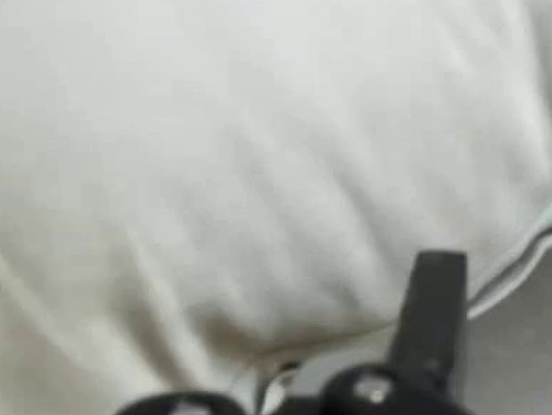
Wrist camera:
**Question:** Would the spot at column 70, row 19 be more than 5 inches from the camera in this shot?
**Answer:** Yes

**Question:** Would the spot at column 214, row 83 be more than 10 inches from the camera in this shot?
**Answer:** No

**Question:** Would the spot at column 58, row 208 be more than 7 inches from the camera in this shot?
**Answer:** Yes

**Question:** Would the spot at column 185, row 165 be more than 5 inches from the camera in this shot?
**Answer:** Yes

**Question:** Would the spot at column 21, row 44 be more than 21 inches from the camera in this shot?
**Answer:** No

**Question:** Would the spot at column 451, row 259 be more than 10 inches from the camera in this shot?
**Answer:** No

